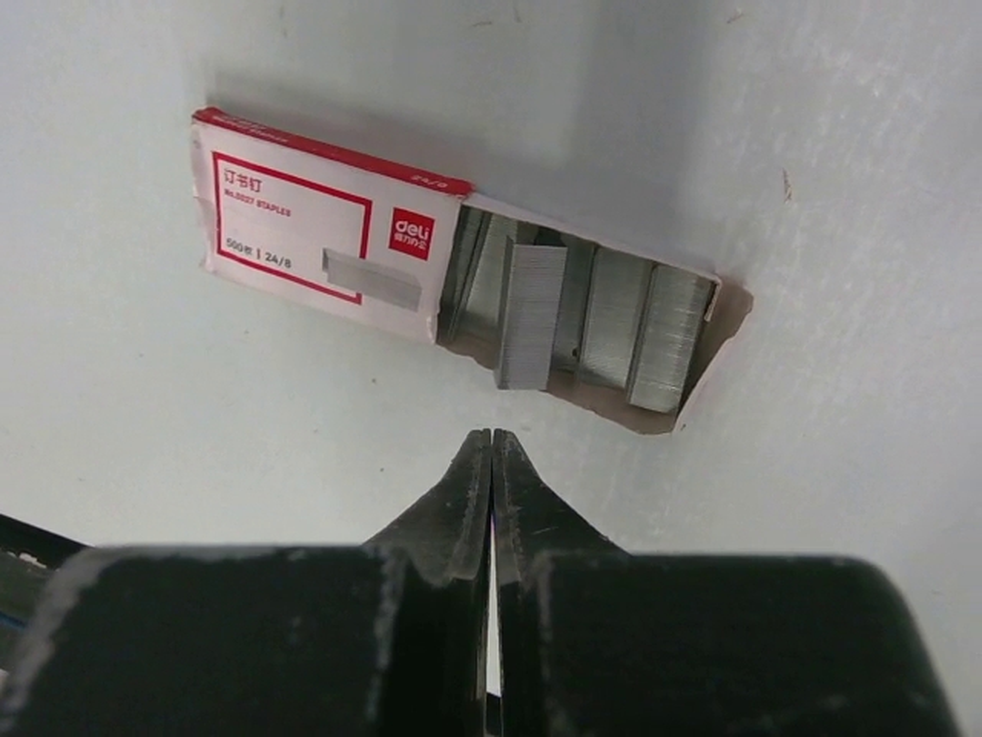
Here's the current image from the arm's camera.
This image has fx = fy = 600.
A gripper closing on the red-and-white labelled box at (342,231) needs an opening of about 3.9 centimeters.
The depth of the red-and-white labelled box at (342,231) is 13.6 centimeters.
